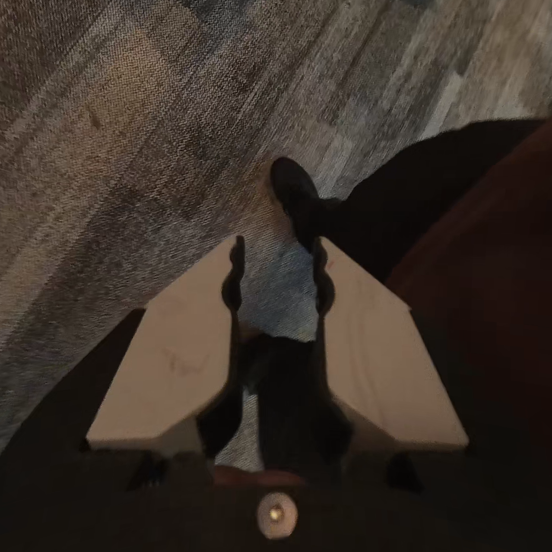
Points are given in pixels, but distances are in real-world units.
dist point (522, 52) to point (162, 455):
191.6 cm
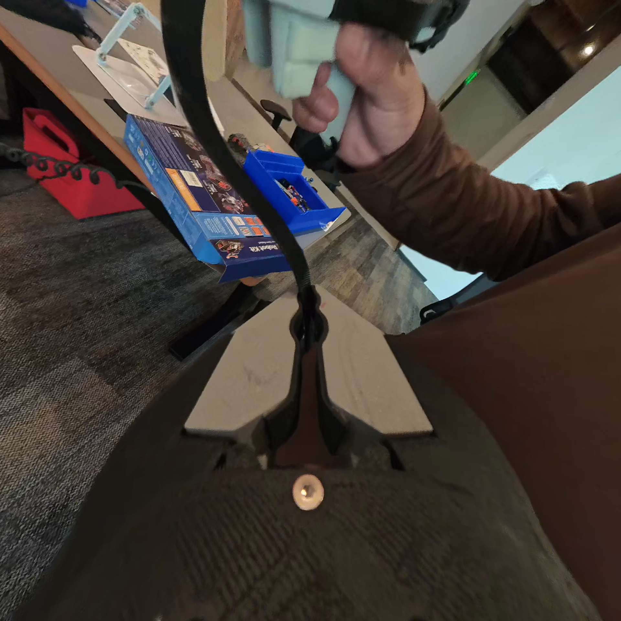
dist point (216, 56) to point (404, 103):
65.2 cm
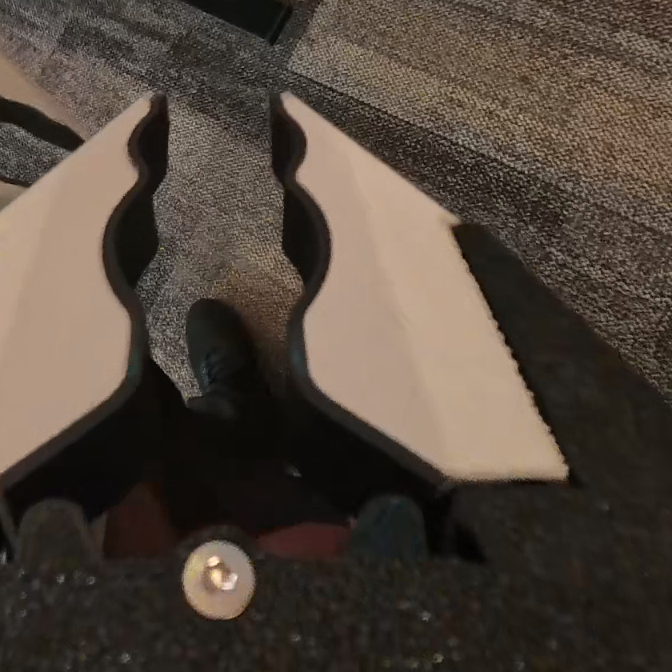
dist point (114, 206) to point (466, 125):
97.3 cm
